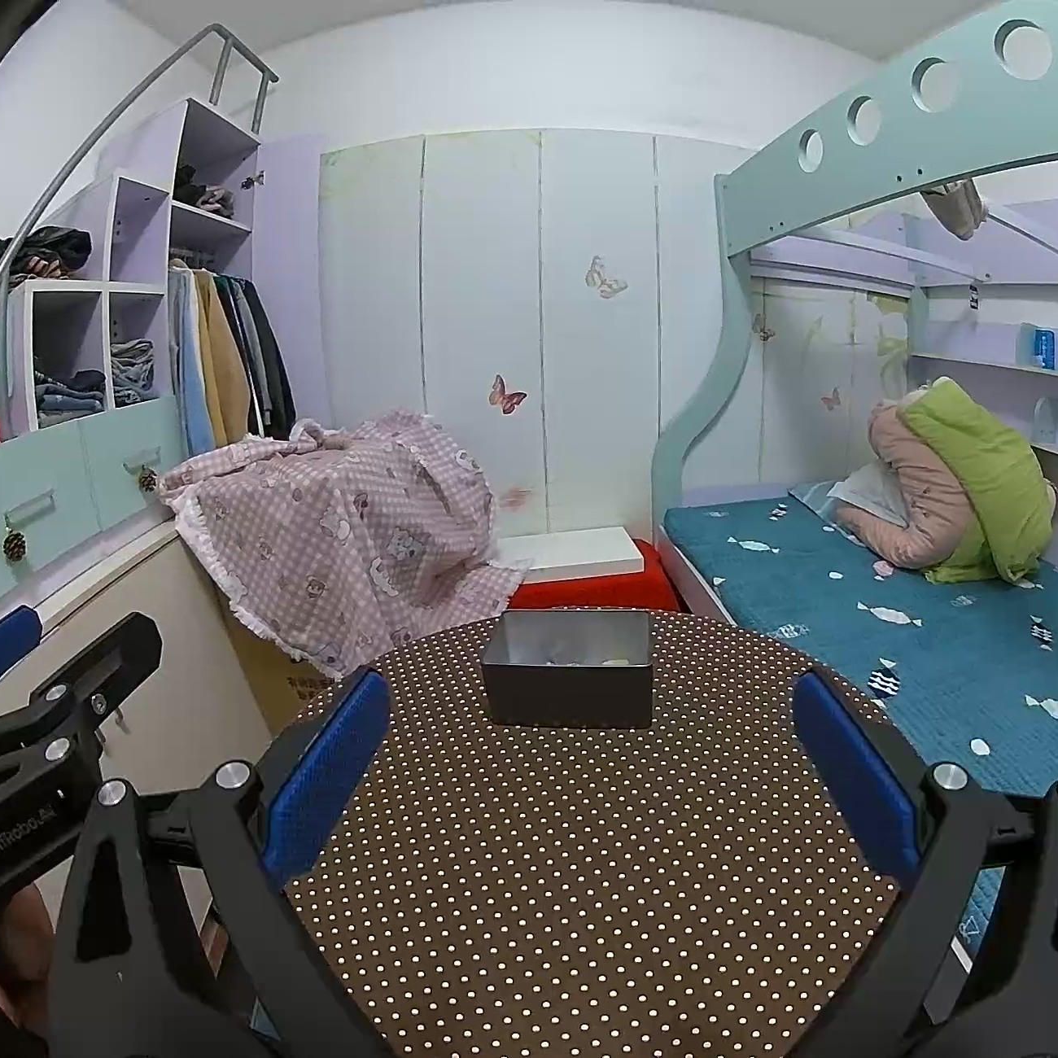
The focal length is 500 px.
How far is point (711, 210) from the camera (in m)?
1.47
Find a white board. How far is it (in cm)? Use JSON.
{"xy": [597, 177], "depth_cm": 138.9}
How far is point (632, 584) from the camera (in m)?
1.50
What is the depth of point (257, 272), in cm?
122.9
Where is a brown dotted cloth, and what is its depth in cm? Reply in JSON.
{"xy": [670, 890], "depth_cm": 25.1}
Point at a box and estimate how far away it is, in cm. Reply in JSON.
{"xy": [552, 666], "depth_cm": 39.1}
